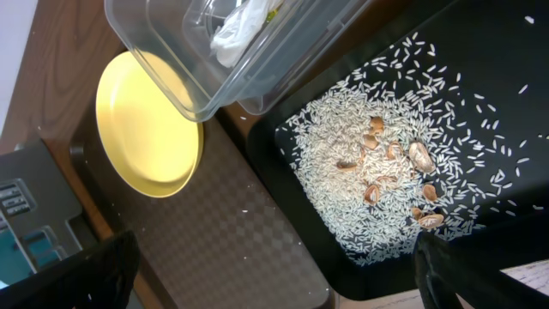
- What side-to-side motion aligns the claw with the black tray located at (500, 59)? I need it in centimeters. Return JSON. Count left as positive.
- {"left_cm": -15.9}
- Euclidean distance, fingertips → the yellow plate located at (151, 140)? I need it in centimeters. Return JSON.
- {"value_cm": 32.6}
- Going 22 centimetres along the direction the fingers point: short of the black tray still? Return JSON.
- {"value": false}
